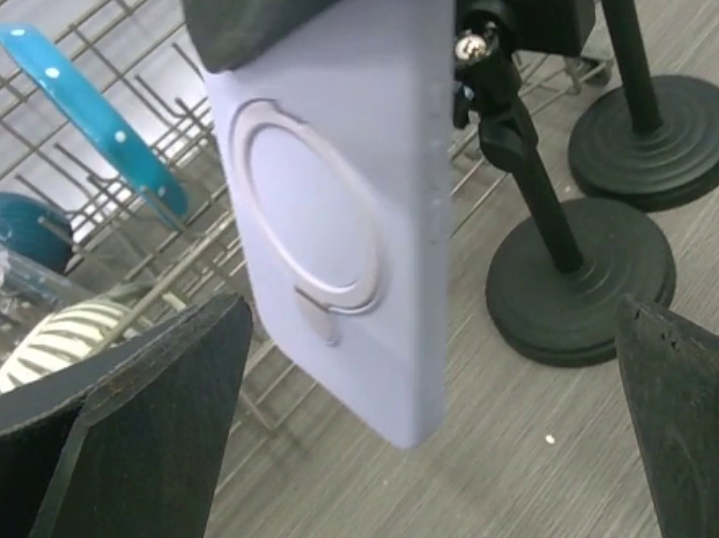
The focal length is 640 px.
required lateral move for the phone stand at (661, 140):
Right.
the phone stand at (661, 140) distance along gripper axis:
217 millimetres.
